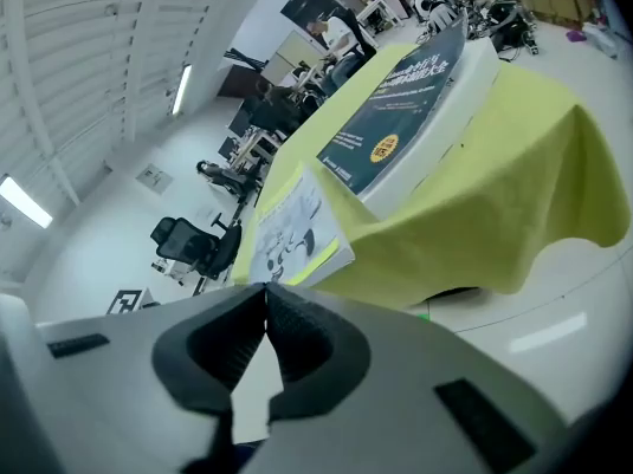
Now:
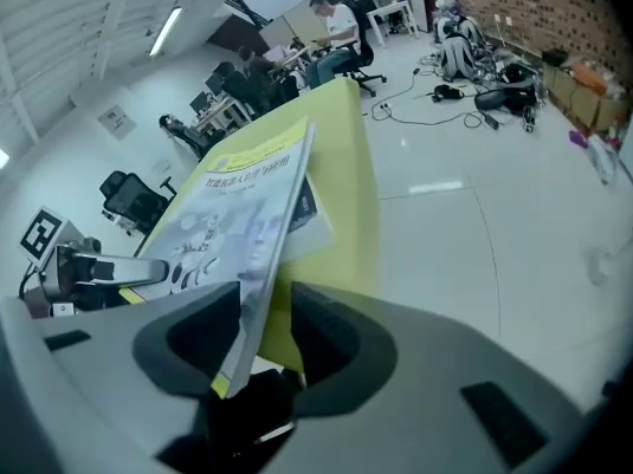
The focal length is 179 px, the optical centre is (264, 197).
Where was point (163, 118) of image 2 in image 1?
[200, 164]
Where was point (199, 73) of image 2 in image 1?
[218, 125]
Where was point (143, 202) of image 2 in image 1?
[196, 244]
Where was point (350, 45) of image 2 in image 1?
[354, 49]
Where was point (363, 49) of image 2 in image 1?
[365, 48]
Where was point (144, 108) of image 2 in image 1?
[177, 163]
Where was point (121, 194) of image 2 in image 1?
[172, 239]
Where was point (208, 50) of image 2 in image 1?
[220, 102]
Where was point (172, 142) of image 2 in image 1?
[209, 188]
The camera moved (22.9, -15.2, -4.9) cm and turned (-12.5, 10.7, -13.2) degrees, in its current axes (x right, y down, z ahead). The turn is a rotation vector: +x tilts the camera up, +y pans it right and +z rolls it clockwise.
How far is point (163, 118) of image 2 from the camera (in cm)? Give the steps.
In image 1: (200, 164)
Lens distortion: too large to triangulate
Depth by eye ≈ 238.5 cm
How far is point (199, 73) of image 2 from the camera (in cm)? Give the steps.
In image 1: (218, 125)
Lens distortion: too large to triangulate
Depth by eye ≈ 374.8 cm
